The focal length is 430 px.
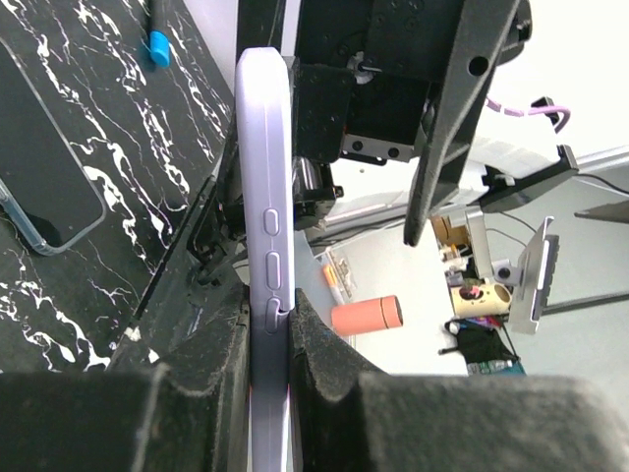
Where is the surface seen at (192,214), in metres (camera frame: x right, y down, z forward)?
(-0.141, -0.024, 0.479)

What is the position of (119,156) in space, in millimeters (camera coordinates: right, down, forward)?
(-182, -74, 381)

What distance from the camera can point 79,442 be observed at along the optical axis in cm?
2.8

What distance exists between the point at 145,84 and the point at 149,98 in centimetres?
1.7

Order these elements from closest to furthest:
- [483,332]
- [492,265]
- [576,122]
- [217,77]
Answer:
[217,77] → [576,122] → [492,265] → [483,332]

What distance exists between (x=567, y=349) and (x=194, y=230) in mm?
3179

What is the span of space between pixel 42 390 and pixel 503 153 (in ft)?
1.59

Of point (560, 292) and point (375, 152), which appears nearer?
point (375, 152)

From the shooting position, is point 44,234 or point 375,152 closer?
point 375,152

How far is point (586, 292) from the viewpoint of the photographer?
10.052ft

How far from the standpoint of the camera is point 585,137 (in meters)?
0.75

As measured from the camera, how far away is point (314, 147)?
0.23 m

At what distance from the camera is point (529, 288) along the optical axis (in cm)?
77.8

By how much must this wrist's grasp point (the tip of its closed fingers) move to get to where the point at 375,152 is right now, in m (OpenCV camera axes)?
(0.048, -0.064, 0.083)

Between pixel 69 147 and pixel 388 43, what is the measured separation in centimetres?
25.0

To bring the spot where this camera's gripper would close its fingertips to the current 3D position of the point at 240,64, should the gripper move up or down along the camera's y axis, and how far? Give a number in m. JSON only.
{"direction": "up", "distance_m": 0.058}

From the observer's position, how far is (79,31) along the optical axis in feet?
1.22

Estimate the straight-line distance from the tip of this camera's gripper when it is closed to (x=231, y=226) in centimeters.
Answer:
38.9

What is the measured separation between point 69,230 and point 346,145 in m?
0.21

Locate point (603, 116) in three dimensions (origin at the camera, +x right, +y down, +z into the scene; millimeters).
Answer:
(467, -194, 728)

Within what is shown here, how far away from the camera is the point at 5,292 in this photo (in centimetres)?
24.5

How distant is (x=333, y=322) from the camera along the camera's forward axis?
2.902 ft

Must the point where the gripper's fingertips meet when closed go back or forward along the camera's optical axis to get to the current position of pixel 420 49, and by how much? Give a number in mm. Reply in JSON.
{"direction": "forward", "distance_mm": 53}

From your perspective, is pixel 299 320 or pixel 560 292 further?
pixel 560 292

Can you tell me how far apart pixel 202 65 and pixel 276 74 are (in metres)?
0.57

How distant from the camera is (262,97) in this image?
92 millimetres

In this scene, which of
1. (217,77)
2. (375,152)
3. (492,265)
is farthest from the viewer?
(492,265)
